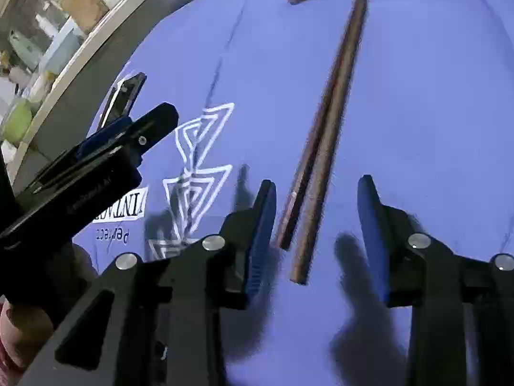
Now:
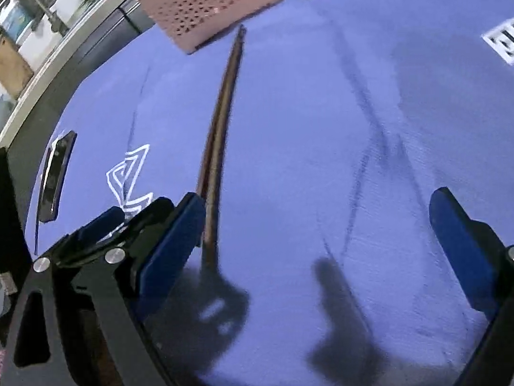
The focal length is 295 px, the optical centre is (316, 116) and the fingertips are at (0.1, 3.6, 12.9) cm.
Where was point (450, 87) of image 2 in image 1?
out of view
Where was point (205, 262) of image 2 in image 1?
[293, 272]
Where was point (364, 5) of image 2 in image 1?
out of view
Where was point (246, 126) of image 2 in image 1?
[372, 104]
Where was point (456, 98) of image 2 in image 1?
out of view
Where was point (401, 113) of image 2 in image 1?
out of view
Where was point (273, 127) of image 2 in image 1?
[410, 114]
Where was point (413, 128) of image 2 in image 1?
out of view
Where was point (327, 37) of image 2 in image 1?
[476, 12]
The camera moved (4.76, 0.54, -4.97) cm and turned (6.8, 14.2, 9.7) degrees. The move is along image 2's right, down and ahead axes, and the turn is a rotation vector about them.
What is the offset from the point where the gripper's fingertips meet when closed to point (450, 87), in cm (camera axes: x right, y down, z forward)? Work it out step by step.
In image 1: out of view, so can't triangulate
Estimated depth ≈ 19.1 cm
Right of the camera ≈ 9.4 cm
Down from the camera ≈ -2.0 cm
From the fingertips = (right, down, depth) - fingertips = (9.4, -2.0, 19.1) - (0.1, 3.6, 12.9) = (9.3, -5.6, 6.2) cm
Between the fingers? no
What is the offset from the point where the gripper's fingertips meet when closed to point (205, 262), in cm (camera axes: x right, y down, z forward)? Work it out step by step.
In image 1: (293, 272)
Lens distortion: too large to triangulate
Estimated depth ≈ 18.6 cm
Right of the camera ≈ -8.2 cm
Down from the camera ≈ 10.8 cm
From the fingertips = (right, down, depth) - fingertips = (-8.2, 10.8, 18.6) - (0.1, 3.6, 12.9) = (-8.3, 7.2, 5.7) cm
Between the fingers? no
